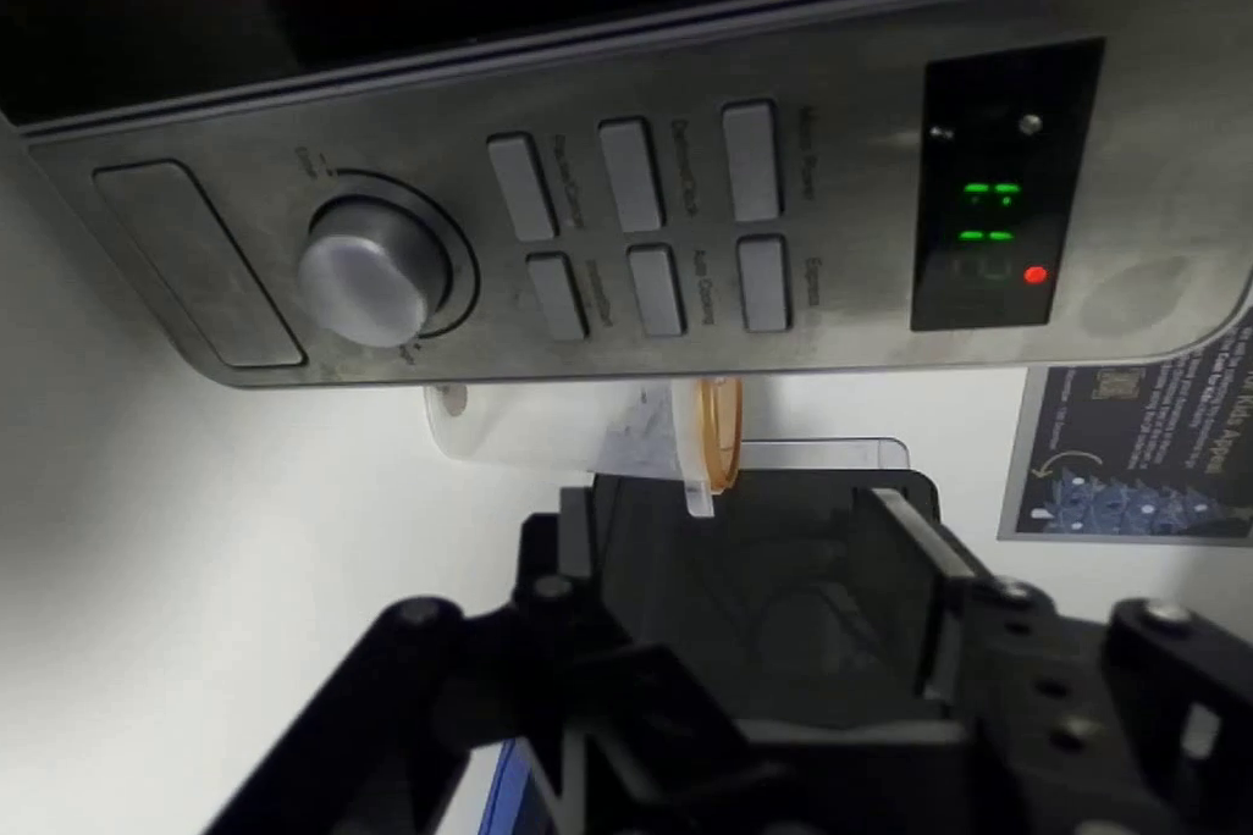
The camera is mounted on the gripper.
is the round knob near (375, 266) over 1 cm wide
yes
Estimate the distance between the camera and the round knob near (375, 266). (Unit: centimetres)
around 17.4 cm
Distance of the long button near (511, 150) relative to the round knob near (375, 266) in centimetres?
around 3.6 cm
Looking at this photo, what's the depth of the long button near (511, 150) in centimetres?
around 15.9 cm
